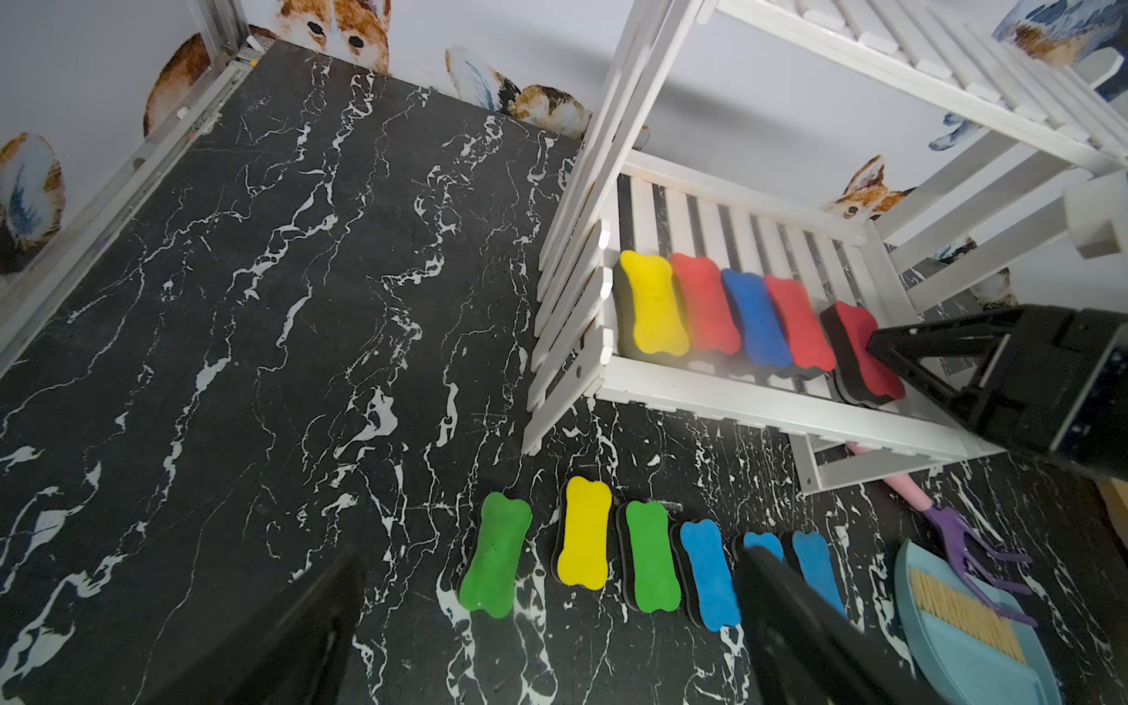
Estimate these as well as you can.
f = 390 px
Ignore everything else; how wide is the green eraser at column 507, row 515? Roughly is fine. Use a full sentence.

Width-wise, the green eraser at column 507, row 515 comes in at 3 centimetres.

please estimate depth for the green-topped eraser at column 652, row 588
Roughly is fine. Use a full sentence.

The depth of the green-topped eraser at column 652, row 588 is 29 centimetres.

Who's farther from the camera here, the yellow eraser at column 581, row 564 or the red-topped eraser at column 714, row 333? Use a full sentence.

Checking the yellow eraser at column 581, row 564 against the red-topped eraser at column 714, row 333, the farther from the camera turns out to be the yellow eraser.

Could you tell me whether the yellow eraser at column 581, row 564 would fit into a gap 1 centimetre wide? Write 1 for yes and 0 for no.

0

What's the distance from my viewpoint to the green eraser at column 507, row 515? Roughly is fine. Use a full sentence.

From the viewpoint of this photo, the green eraser at column 507, row 515 is 29 centimetres away.

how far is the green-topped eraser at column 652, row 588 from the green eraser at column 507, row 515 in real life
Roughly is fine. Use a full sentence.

The green eraser at column 507, row 515 and the green-topped eraser at column 652, row 588 are 12 centimetres apart.

